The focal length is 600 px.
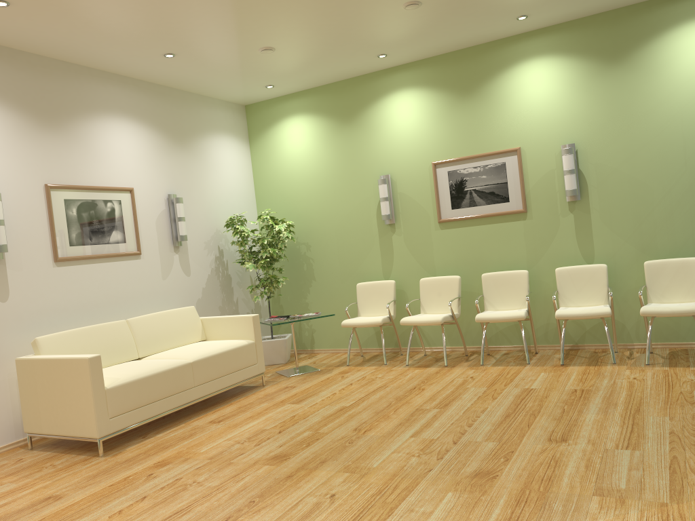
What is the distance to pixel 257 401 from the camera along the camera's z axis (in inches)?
218

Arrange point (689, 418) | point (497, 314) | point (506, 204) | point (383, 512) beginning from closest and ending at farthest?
point (383, 512), point (689, 418), point (497, 314), point (506, 204)

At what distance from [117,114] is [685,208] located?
5.66m

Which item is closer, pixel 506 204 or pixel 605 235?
pixel 605 235

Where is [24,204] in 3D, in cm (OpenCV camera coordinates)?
(-277, -48, 516)

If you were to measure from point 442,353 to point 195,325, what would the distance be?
2.76 m

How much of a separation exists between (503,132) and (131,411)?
4581 millimetres

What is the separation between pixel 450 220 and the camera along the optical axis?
680 centimetres

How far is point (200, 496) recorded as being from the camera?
3461mm

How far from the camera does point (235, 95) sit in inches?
294

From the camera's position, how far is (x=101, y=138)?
5932 millimetres

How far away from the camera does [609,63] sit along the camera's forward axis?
234 inches

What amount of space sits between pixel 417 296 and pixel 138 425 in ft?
11.5

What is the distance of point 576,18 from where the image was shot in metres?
6.04

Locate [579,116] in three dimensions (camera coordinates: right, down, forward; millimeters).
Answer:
(2351, -1463, 6104)

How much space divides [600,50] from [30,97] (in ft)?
17.7

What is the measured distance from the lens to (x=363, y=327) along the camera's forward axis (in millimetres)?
7447

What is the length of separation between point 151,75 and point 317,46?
1.81 metres

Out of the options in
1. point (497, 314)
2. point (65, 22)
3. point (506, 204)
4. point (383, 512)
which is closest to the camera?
point (383, 512)

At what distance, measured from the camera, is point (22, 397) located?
477 centimetres

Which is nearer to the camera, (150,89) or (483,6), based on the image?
(483,6)

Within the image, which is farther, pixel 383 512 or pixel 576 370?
pixel 576 370

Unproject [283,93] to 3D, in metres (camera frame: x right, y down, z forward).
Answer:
(-0.81, -2.12, 7.63)
